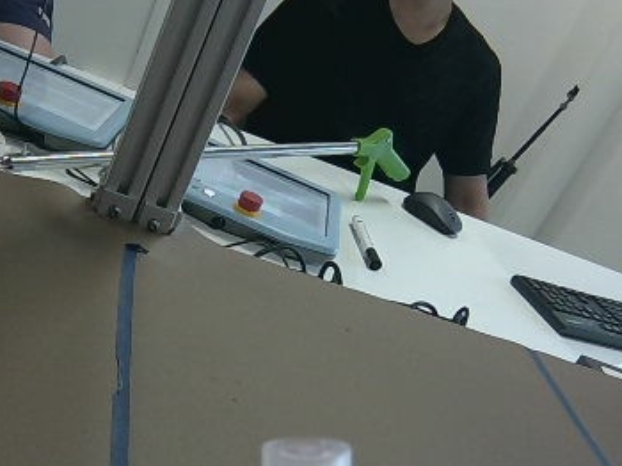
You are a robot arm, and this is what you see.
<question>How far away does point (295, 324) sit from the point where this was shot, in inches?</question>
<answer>25.2</answer>
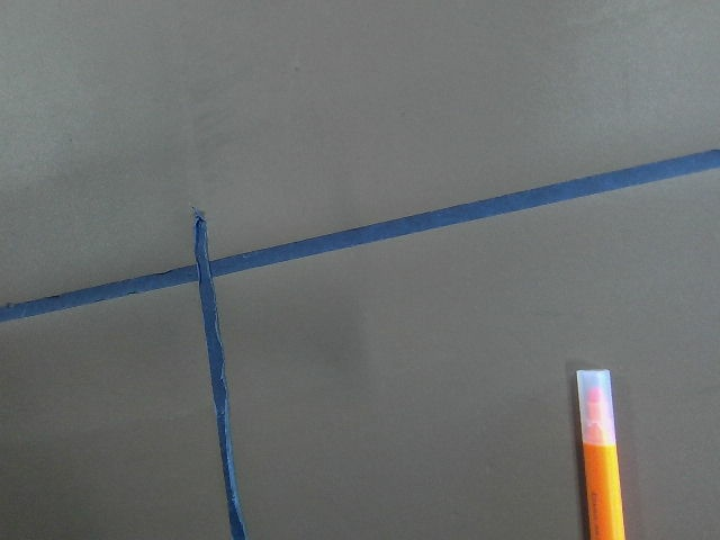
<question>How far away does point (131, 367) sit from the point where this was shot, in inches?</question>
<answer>12.6</answer>
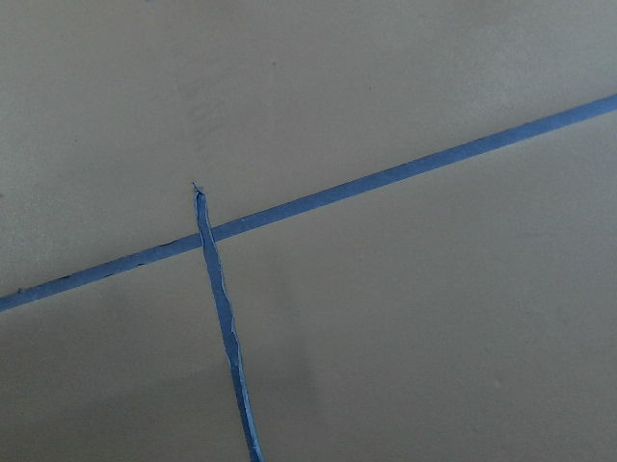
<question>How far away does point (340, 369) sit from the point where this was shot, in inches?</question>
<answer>10.5</answer>
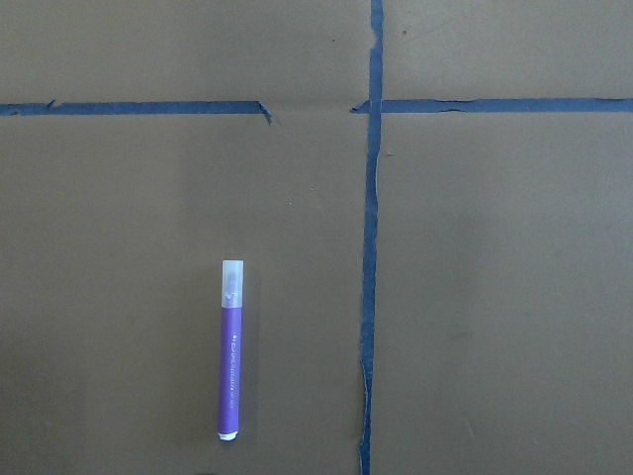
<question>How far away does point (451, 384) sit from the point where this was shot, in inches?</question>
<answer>13.2</answer>
